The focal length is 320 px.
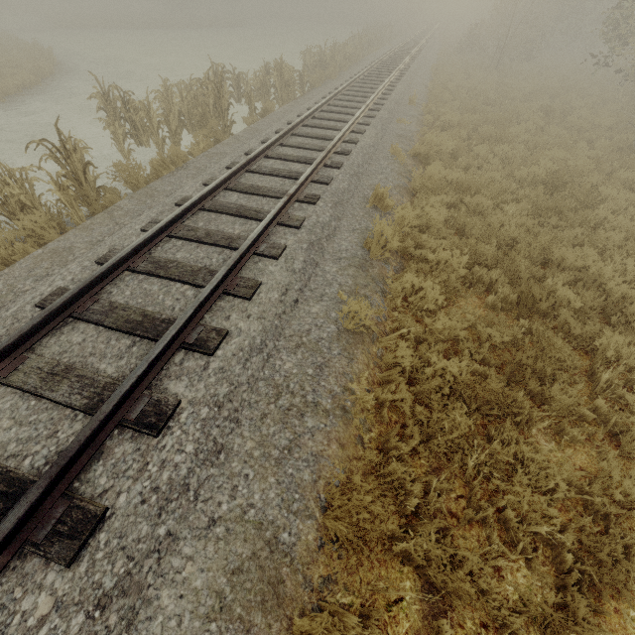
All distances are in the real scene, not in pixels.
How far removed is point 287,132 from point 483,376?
27.5 feet

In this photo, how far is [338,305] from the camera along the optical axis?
4.52 m

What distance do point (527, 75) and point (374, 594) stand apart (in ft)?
87.1

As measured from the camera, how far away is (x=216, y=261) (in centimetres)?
489

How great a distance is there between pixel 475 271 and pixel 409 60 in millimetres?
23632

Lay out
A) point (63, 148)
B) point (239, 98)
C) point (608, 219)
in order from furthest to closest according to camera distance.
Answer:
1. point (239, 98)
2. point (608, 219)
3. point (63, 148)

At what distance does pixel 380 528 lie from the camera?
2449mm

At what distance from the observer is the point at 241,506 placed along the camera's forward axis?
271 centimetres

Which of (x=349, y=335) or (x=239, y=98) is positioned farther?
(x=239, y=98)

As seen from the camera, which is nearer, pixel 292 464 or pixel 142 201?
pixel 292 464

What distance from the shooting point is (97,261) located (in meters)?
4.69

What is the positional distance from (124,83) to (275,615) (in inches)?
923

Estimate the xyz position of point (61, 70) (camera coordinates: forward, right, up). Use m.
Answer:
(18.61, -15.03, 14.45)

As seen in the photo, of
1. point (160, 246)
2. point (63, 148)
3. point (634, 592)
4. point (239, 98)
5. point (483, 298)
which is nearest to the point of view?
point (634, 592)

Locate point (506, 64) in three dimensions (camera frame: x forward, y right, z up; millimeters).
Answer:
(23156, 13785, 18416)

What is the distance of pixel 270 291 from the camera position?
4453 millimetres

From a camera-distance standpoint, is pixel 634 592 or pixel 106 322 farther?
pixel 106 322

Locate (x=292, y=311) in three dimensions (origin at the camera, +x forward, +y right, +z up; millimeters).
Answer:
(4387, -350, 89)

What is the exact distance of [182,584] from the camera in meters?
2.34

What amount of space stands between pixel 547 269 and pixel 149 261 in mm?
6761

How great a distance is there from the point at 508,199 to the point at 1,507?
989 cm

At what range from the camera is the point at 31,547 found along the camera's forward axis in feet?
7.53

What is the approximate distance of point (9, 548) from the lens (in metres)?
2.27
